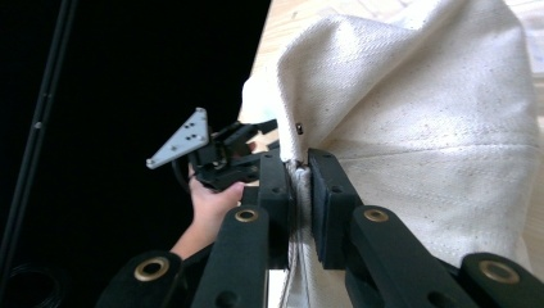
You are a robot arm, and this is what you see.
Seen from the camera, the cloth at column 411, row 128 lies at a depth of 16.5 centimeters.
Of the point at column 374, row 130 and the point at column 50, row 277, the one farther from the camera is the point at column 50, row 277.
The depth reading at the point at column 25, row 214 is 95.3 centimeters.
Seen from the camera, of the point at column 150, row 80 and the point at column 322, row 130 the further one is the point at column 150, row 80.
